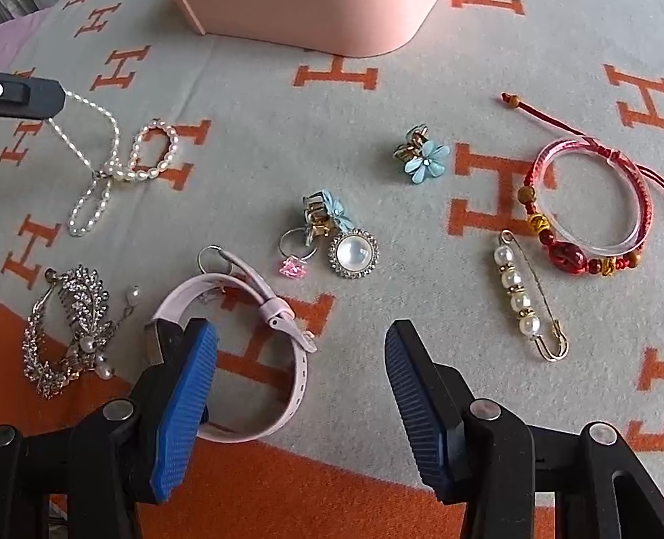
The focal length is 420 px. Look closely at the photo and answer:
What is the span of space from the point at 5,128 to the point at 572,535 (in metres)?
0.442

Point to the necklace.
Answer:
(115,168)

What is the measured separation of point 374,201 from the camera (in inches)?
6.84

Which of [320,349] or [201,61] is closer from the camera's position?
[320,349]

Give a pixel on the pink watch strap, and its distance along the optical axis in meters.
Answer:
[241,347], 0.164 meters

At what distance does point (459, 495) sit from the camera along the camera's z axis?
0.229 ft

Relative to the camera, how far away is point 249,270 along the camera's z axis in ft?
0.538

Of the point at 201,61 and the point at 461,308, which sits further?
the point at 201,61

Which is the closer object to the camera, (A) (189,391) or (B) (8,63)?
(A) (189,391)

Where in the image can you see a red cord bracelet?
(593, 198)

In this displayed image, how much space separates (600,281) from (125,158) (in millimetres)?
251

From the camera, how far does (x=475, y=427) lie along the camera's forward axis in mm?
77

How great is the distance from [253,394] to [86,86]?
0.879 feet

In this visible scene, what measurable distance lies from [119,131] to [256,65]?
0.097m

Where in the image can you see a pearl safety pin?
(529,299)

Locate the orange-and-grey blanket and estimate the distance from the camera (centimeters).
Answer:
(519,49), 18.6 centimeters

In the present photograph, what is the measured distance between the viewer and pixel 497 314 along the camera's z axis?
0.484ft

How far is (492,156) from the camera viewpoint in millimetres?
169

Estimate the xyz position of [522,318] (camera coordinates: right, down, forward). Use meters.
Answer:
(0.070, 0.019, 0.141)

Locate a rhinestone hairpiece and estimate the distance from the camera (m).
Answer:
(72, 326), 0.179 m

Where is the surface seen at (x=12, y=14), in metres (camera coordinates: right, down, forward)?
(-1.407, -1.102, 1.169)

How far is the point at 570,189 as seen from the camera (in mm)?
156

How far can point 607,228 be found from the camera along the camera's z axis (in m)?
0.147
